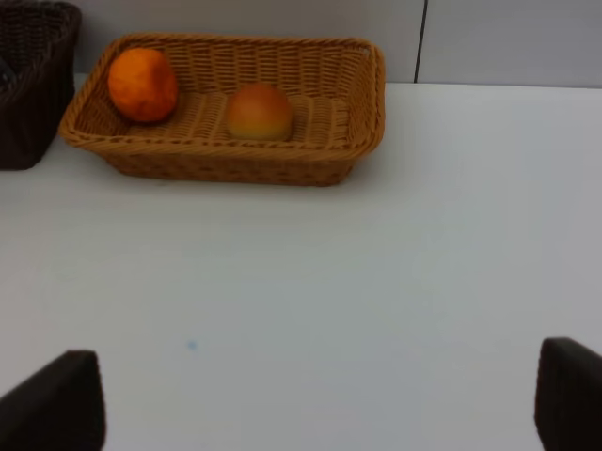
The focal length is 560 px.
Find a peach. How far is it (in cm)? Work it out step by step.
Position in the image: (259, 112)
Edges: (226, 108), (295, 114)
Apparent span = sqrt((295 - 226)^2 + (114 - 108)^2) = 69 px
Actual span: about 6.8 cm
Distance = focal length * actual span / apparent span = 560 * 6.8 / 69 = 55.2 cm
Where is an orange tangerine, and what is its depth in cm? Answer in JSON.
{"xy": [142, 85], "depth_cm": 56.4}
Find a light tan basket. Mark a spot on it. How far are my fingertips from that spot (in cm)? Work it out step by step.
Where the fingertips would meet: at (321, 375), depth: about 12.0 cm
Light tan basket: at (217, 160), depth: about 50.6 cm
Forward = object depth - fingertip depth = 50.6 - 12.0 = 38.6 cm
Right of the fingertips: about -7.7 cm
Down from the fingertips: about -9.3 cm
Total distance = sqrt(forward^2 + right^2 + down^2) = sqrt(38.6^2 + (-7.7)^2 + (-9.3)^2) = 40.4 cm
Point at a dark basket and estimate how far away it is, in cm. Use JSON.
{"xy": [28, 85], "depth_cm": 52.1}
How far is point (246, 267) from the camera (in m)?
0.480
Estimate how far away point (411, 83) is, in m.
0.659
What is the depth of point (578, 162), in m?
0.555
